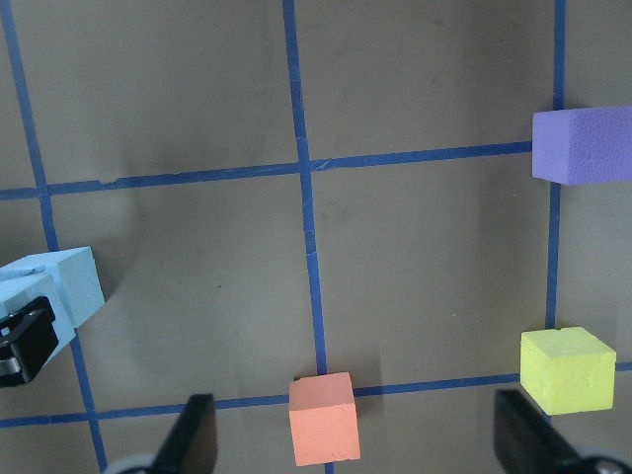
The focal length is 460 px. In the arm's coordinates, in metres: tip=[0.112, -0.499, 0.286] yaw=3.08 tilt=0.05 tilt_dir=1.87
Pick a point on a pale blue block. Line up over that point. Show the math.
Pale blue block: pixel (71, 269)
Going straight down, the gripper lands at: (325, 249)
Offset right in the image ≈ -0.223 m
Offset up in the image ≈ -0.003 m
Image right, in the arm's axes = (cos(yaw), sin(yaw)) = (cos(3.08), sin(3.08)) = (-0.998, 0.062)
Image up, in the arm's axes = (-sin(yaw), cos(yaw)) = (-0.062, -0.998)
Move = offset right · image right + offset up · image up = -0.223 · (-0.998, 0.062) + (-0.003) · (-0.062, -0.998) = (0.223, -0.011) m
Goal = tip + move = (0.112, -0.499) + (0.223, -0.011) = (0.335, -0.510) m
Length of the move = √(0.223² + (-0.011)²) = 0.223 m
Already lined up (within 0.02 m)? 0.223 ≥ 0.02, so no
